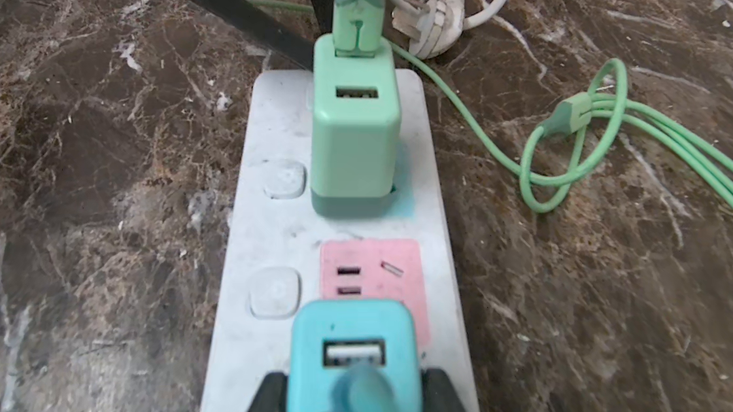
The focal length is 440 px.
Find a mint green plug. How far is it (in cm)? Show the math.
Location: (355, 81)
Edges: (353, 215), (358, 55)
Apparent span = √((358 − 353)² + (215 − 55)²) = 160 px
Actual span ≈ 5.0 cm
Distance from the camera = focal length × actual span / apparent span = 440 × 5.0 / 160 = 13.8 cm
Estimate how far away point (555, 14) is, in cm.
28.8
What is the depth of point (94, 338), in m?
0.160
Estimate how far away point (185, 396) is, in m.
0.149
